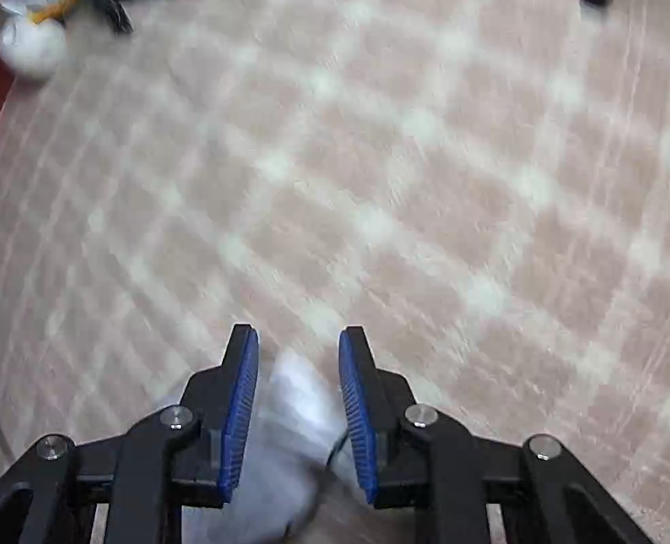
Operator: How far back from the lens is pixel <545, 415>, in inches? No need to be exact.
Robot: About 5 in
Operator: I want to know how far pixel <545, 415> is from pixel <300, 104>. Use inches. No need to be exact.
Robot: About 7 in
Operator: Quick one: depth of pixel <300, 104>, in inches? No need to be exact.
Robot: About 7 in
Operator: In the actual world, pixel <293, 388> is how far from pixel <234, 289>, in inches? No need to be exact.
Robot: About 2 in
